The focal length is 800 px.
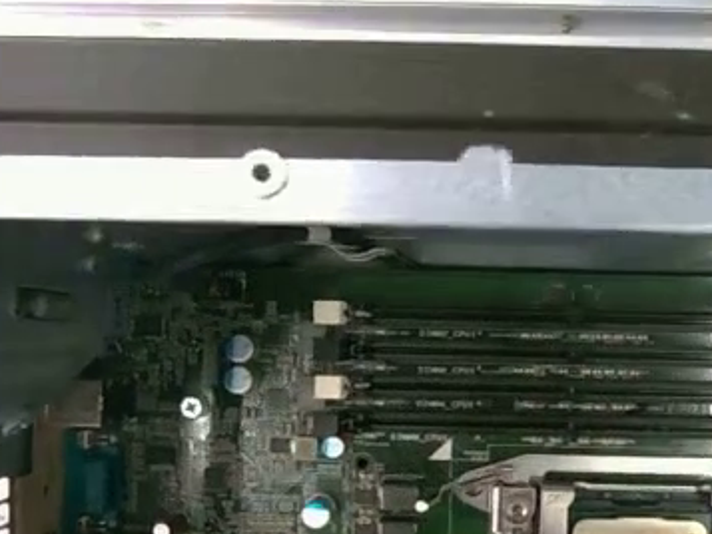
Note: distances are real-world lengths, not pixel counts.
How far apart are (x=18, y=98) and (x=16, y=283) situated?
0.070m

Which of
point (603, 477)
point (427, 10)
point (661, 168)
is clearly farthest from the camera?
point (427, 10)

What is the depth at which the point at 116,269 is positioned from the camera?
0.631 ft

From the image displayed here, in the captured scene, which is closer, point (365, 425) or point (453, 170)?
point (453, 170)

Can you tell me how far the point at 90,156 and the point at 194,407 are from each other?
15.5 cm

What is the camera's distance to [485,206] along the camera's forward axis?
0.081 m

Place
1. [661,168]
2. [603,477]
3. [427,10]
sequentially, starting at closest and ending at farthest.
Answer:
[661,168] → [603,477] → [427,10]

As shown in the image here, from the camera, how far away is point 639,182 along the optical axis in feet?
0.262

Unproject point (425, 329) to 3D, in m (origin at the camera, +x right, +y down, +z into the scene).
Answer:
(0.020, 0.018, 0.226)

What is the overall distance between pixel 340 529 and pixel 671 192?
0.563ft

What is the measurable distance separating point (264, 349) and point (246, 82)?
15.5cm

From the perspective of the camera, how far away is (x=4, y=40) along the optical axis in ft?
0.280

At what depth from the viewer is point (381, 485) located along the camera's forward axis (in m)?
0.219

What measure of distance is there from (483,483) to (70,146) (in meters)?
0.170

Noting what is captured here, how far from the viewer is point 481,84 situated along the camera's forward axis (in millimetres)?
81

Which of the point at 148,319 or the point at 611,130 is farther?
the point at 148,319

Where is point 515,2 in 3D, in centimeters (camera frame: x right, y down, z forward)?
(5.2, -8.5, 26.2)

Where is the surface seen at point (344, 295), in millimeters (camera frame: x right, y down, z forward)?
(-3, 9, 229)

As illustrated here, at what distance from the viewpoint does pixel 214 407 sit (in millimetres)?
231

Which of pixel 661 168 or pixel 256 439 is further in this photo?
pixel 256 439

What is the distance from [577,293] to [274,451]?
99 mm

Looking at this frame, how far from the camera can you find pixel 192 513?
228mm

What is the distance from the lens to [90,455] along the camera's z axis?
227 millimetres
